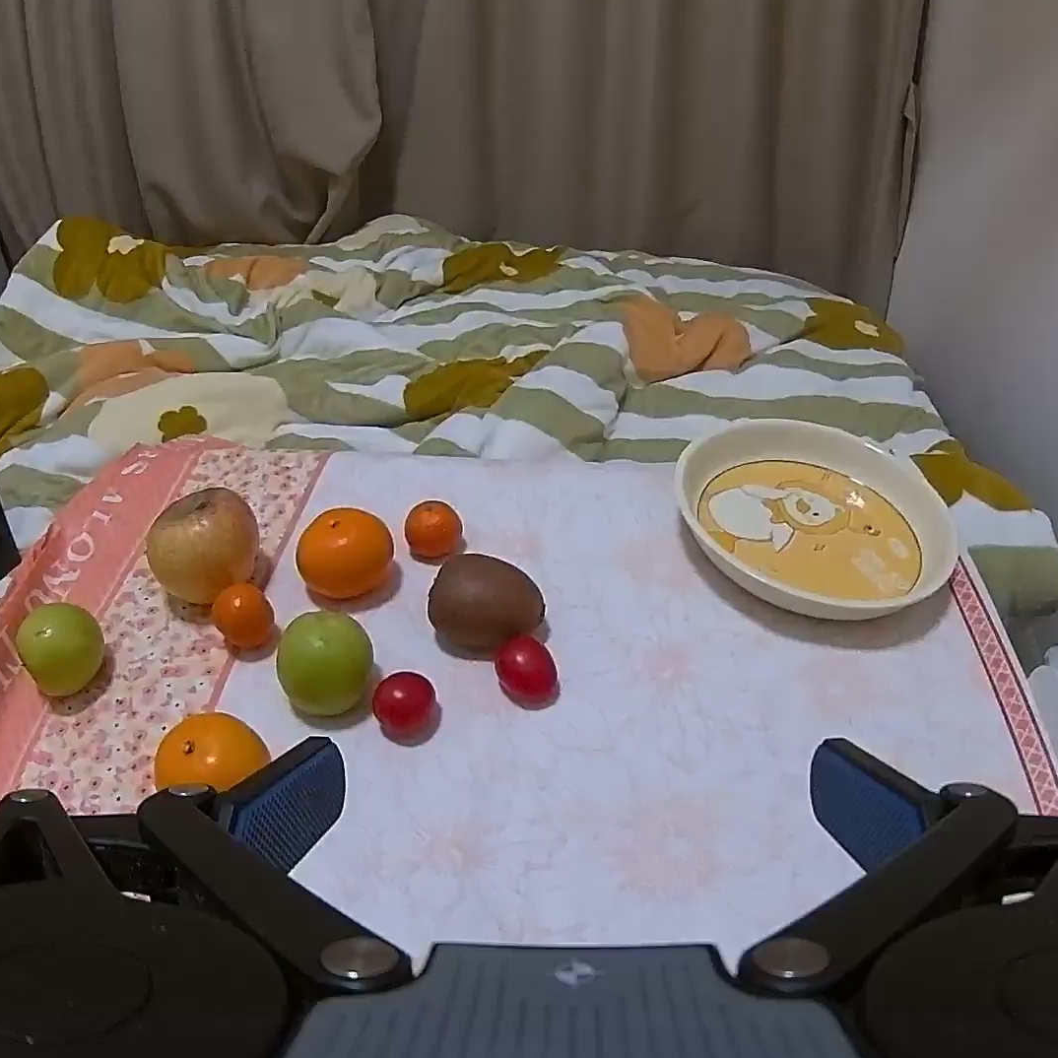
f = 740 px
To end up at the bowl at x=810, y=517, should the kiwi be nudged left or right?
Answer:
right
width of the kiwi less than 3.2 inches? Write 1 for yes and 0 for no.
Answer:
1
